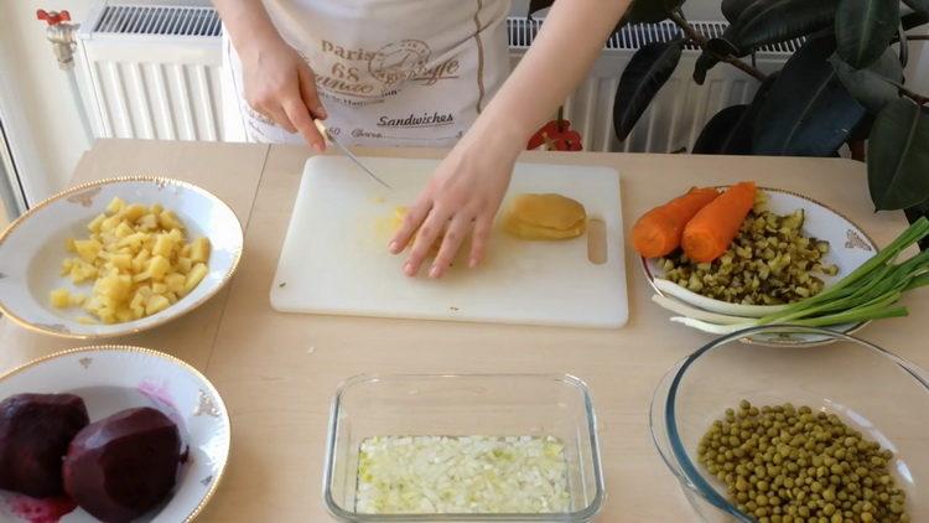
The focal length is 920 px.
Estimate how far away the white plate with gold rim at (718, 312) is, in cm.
114.6
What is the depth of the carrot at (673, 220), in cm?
109.5
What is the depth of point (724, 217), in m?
1.08
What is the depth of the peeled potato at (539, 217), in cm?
114.5
